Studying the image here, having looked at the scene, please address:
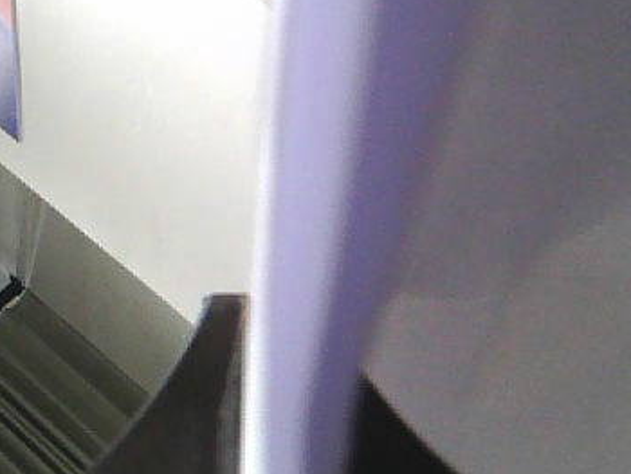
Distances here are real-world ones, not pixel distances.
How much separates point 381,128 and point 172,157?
1.214 metres

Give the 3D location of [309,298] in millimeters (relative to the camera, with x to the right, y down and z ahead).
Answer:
(-2, 13, 200)

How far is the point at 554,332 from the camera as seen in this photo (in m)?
0.387

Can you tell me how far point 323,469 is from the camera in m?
0.079

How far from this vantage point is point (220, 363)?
0.097 metres

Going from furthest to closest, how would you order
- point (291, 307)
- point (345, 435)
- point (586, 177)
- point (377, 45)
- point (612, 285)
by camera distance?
point (612, 285)
point (586, 177)
point (377, 45)
point (291, 307)
point (345, 435)

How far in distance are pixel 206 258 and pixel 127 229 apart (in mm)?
201

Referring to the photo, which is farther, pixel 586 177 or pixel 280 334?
pixel 586 177

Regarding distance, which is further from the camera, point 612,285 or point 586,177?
point 612,285

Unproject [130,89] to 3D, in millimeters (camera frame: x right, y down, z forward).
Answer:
(-283, -225, 1335)

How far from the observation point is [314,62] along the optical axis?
0.567ft

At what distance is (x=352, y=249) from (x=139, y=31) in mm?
1093

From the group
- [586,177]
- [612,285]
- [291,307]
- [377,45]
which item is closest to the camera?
[291,307]

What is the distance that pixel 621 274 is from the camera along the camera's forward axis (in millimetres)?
356

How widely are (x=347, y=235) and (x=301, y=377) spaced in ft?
0.310

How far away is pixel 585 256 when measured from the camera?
353 millimetres

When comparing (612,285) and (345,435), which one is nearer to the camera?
(345,435)

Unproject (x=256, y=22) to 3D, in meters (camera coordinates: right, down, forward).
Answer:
(-0.071, -0.263, 1.070)

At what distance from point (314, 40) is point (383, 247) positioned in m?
0.119

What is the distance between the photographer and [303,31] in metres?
0.156

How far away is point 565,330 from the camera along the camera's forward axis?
385mm

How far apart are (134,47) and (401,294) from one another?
3.325 ft

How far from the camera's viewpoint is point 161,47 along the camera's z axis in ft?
4.008
